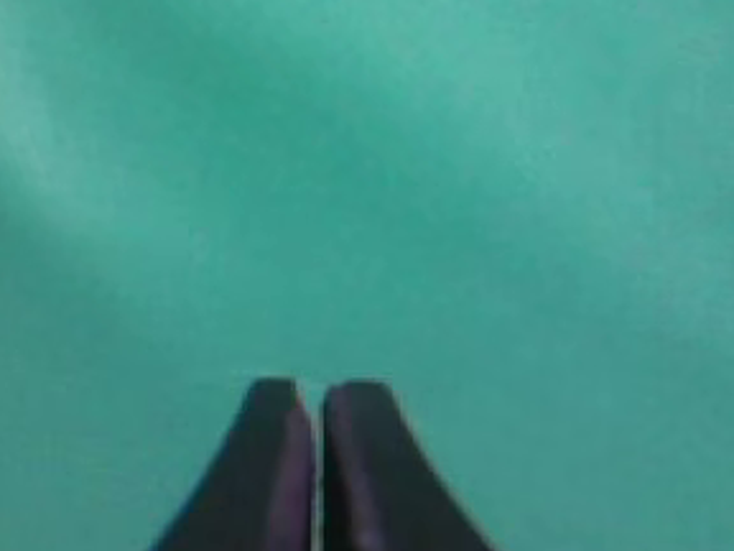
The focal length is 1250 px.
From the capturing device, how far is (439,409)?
216 mm

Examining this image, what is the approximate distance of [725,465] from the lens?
0.21 meters

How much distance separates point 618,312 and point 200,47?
0.08 m

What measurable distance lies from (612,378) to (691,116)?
1.79 inches

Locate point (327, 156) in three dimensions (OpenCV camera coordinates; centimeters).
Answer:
(-0.7, -2.0, 21.2)

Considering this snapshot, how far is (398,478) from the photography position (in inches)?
3.84

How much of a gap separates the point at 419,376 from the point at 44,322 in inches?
2.56

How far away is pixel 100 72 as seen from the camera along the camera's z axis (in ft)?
0.69

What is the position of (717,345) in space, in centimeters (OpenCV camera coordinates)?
(5.8, 1.1, 21.3)

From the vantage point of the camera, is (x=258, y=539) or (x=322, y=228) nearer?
(x=258, y=539)

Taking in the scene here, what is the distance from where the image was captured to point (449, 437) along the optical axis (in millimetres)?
217

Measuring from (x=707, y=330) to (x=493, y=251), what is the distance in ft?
0.12

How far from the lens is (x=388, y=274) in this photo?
214 millimetres

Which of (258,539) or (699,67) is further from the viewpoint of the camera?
(699,67)

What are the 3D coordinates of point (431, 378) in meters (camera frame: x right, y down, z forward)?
(0.011, 0.017, 0.216)

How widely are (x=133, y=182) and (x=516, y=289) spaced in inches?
2.66

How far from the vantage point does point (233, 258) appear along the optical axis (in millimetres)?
214

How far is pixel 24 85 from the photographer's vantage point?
21.2cm

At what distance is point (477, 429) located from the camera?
216mm

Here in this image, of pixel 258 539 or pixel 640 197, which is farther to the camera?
pixel 640 197
